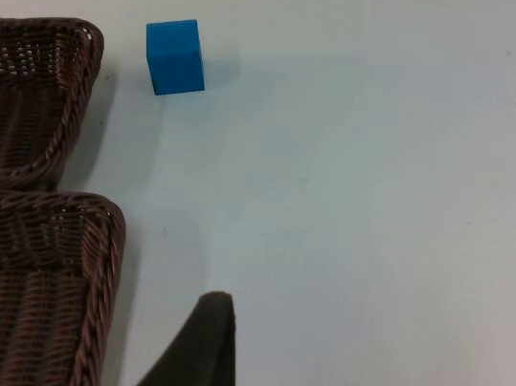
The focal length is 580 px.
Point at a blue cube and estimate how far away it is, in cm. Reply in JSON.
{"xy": [175, 57], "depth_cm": 54.0}
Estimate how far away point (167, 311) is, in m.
0.421
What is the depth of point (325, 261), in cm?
44.3
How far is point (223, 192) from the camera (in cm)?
49.0
